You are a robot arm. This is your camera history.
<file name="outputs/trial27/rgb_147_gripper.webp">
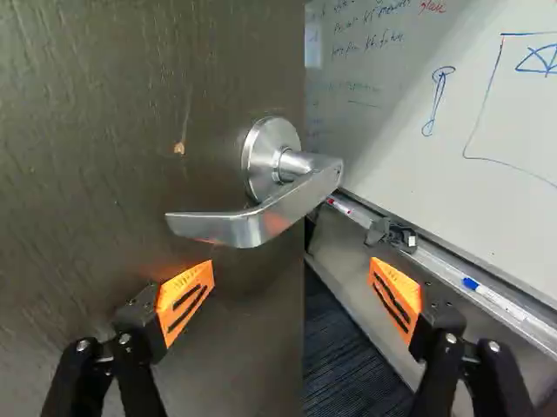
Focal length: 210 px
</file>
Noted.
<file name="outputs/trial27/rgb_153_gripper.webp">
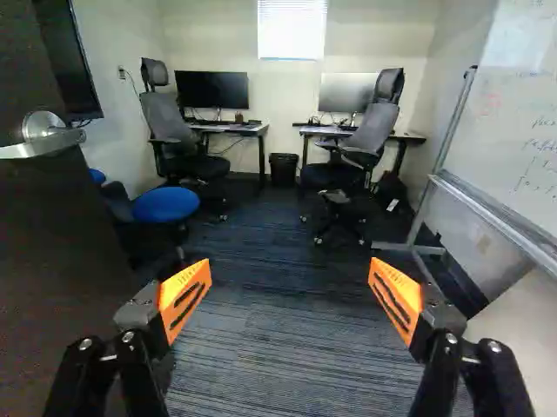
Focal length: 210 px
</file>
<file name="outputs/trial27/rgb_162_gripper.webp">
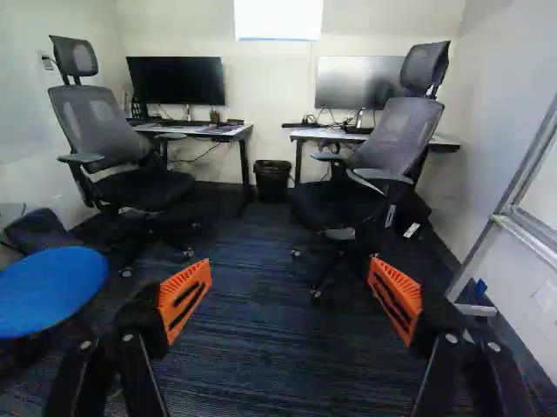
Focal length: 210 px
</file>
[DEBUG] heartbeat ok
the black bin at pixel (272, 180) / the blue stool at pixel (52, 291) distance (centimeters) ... 171
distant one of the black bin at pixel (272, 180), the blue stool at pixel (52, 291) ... black bin
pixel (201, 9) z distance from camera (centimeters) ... 164
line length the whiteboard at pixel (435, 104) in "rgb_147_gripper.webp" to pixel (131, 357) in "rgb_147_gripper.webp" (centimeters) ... 66
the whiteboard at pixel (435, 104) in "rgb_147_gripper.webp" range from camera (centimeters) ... 48
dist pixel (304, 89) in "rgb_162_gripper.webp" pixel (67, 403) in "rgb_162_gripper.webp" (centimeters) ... 218
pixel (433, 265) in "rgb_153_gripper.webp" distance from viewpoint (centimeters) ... 149
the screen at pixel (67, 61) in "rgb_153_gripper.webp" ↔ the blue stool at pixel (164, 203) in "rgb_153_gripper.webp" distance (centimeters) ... 91
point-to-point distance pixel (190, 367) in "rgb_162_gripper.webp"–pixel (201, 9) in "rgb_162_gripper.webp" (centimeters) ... 248
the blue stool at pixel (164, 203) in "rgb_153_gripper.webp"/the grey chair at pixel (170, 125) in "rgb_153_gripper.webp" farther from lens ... grey chair
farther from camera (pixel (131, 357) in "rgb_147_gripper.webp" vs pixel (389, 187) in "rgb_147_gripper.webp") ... pixel (389, 187) in "rgb_147_gripper.webp"
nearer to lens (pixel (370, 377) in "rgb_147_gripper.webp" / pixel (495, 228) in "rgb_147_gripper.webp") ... pixel (495, 228) in "rgb_147_gripper.webp"
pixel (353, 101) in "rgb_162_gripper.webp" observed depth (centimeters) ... 175
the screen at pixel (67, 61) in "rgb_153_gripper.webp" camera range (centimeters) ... 102
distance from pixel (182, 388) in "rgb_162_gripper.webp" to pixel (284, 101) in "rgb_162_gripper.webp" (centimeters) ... 213
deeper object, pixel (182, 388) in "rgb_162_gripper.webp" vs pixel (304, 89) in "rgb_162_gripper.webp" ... pixel (304, 89) in "rgb_162_gripper.webp"
